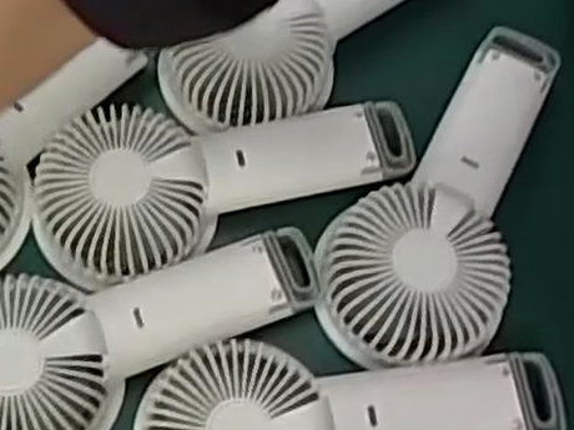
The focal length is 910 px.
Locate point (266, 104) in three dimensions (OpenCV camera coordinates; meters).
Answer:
(-0.010, -0.055, 0.449)

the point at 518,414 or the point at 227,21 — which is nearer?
the point at 227,21

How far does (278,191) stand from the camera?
43.5 centimetres

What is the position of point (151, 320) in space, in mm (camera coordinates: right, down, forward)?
(-60, 47, 402)

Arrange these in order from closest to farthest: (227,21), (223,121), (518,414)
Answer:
(227,21), (518,414), (223,121)

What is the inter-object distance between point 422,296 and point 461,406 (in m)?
0.050

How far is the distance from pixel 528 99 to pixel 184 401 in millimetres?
223

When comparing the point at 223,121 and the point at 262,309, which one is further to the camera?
the point at 223,121

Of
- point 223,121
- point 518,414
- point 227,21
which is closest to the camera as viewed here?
point 227,21

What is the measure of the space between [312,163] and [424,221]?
60mm

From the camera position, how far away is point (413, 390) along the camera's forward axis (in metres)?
0.401

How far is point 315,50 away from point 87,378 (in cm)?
18.9

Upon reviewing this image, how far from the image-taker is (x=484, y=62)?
1.514 ft

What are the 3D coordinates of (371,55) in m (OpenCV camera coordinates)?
(0.045, -0.087, 0.493)

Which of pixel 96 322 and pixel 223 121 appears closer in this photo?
pixel 96 322

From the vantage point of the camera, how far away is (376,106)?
45.2 cm

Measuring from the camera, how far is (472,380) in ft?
1.330

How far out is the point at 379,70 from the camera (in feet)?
1.630

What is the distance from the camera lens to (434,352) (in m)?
0.413

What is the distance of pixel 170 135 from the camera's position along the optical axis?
1.393 ft

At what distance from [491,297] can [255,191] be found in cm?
11.8

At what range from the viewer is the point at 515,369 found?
41.1 centimetres

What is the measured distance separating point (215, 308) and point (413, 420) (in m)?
0.098
